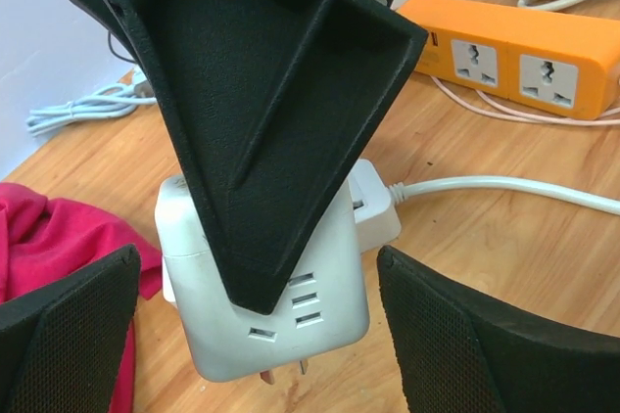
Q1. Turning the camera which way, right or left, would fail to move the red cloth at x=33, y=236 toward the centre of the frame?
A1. Right.

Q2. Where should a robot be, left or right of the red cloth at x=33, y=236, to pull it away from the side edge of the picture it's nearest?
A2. Right.

